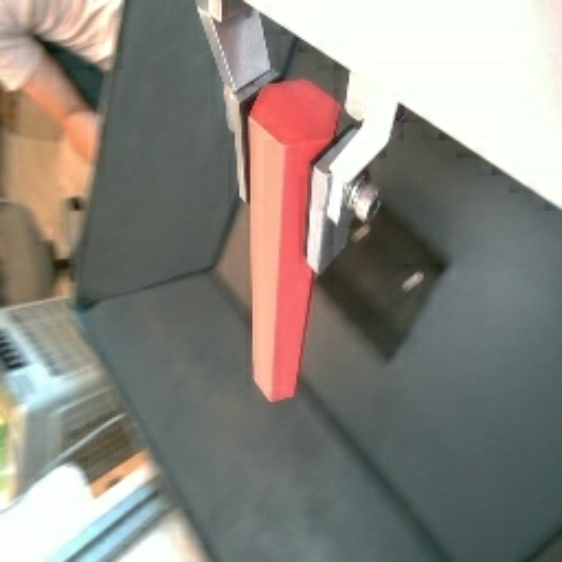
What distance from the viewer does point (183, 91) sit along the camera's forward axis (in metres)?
0.47

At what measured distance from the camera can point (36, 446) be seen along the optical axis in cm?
98.7

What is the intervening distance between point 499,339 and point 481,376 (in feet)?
0.12

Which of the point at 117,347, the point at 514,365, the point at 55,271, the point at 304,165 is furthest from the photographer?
the point at 55,271

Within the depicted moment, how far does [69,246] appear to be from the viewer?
2125mm

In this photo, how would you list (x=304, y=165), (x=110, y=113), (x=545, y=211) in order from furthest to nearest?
(x=110, y=113)
(x=545, y=211)
(x=304, y=165)

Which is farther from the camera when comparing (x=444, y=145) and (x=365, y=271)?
(x=365, y=271)

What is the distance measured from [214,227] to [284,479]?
0.30 metres

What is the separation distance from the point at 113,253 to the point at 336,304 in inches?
14.56

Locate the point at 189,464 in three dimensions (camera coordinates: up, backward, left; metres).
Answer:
(-0.194, -0.479, 0.119)

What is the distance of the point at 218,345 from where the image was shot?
0.54 metres

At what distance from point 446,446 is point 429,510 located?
0.232ft

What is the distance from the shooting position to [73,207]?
211.9cm

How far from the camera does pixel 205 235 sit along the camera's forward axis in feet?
1.83

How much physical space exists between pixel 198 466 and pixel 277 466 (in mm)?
111

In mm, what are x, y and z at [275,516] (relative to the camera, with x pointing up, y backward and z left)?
(-232, -446, -1)

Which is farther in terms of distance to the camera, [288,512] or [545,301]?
[288,512]

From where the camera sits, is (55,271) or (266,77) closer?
(266,77)

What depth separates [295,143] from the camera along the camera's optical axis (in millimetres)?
113

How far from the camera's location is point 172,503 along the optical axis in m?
0.48

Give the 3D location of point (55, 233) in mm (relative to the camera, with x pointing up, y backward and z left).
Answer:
(257, -2468, 1590)

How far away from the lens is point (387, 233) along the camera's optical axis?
0.41 metres

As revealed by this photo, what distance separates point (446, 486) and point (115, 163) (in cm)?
55.0
